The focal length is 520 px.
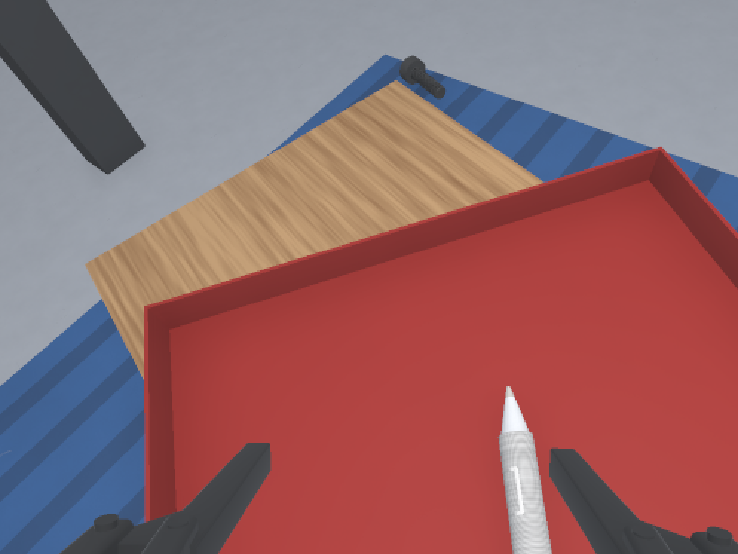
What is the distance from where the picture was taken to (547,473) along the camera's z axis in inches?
9.17

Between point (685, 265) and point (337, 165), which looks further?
point (337, 165)

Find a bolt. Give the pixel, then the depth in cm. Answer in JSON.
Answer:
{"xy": [419, 76], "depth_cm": 40.4}

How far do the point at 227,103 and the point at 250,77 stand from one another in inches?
4.99

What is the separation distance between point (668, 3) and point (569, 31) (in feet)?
1.036

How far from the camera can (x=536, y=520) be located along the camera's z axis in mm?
209

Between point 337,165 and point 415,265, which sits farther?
point 337,165

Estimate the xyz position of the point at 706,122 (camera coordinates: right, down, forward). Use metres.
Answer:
(0.830, -0.379, 1.250)

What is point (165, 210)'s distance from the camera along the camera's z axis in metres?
1.407

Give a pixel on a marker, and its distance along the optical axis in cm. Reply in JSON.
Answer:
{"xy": [524, 504], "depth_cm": 21.3}

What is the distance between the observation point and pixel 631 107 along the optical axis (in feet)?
4.343

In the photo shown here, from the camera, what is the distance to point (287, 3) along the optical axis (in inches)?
75.71

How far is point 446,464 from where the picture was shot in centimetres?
24.4

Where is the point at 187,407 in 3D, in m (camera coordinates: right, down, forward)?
(-0.098, 0.071, 0.287)

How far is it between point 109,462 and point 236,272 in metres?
0.129

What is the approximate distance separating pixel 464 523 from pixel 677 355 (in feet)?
0.446

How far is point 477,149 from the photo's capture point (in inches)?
14.42

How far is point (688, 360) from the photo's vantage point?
0.251 meters

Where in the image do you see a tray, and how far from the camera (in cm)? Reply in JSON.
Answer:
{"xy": [418, 407], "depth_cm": 26.3}
